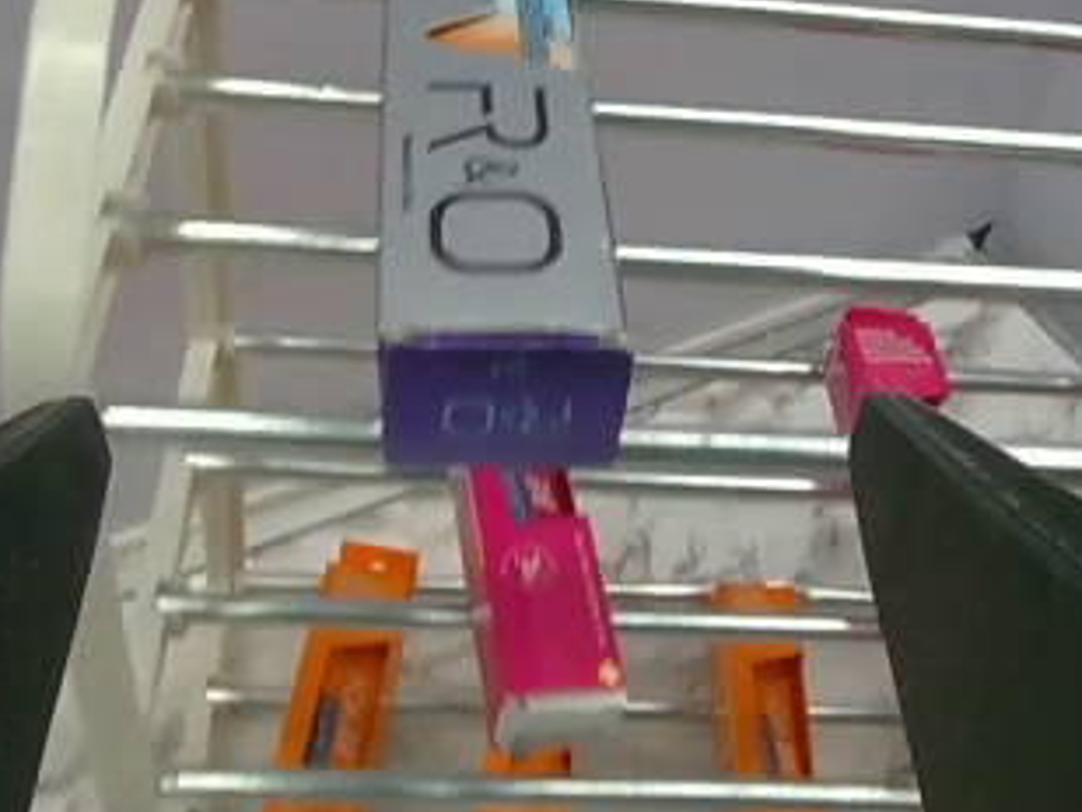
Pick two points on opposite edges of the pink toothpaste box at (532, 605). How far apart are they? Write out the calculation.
Actual size ≈ 3.8 cm
Edges: (474, 615), (602, 595)
Apparent size = sqrt((602 - 474)^2 + (615 - 595)^2) = 130 px
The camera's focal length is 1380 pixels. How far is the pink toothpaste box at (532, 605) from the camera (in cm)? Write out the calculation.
Depth = focal length * actual size / apparent size = 1380 * 3.8 / 130 = 40.3 cm
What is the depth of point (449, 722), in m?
0.62
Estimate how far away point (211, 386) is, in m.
0.49
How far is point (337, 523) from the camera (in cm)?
68.7
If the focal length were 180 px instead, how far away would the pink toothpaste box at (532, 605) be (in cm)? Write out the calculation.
Depth = focal length * actual size / apparent size = 180 * 3.8 / 130 = 5.3 cm
